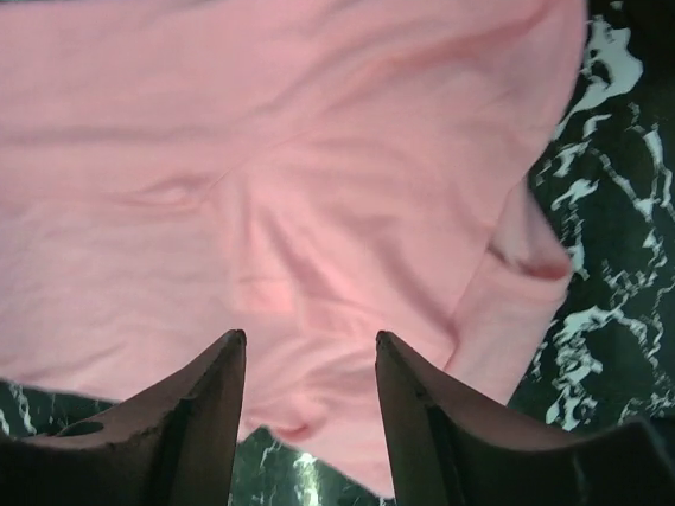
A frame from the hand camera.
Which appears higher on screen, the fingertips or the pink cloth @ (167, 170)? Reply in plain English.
The pink cloth @ (167, 170) is higher in the 2D image.
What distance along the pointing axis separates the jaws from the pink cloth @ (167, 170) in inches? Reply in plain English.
7.0 in forward.
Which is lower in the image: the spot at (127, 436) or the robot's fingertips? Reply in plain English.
In the image, the spot at (127, 436) appears lower than the robot's fingertips.
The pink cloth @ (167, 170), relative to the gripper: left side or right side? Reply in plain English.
Should be left.
